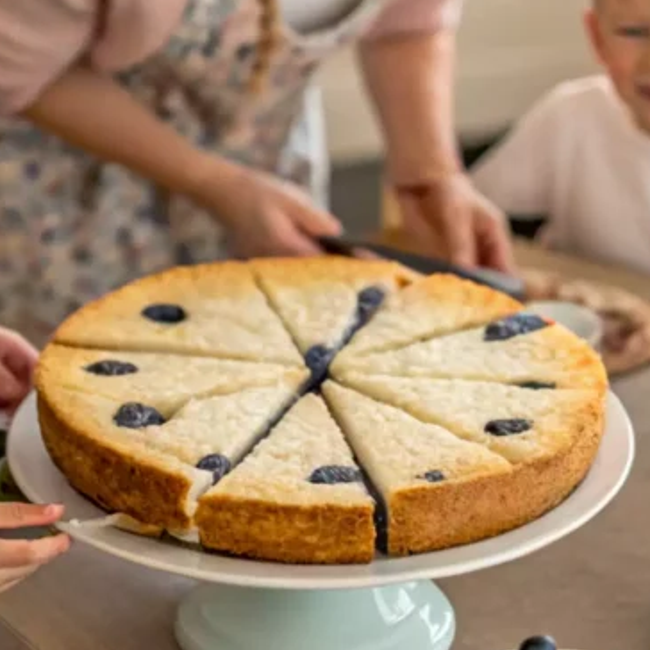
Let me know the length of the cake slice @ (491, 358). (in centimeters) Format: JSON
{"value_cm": 13}
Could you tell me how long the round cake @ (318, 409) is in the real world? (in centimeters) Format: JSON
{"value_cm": 28}
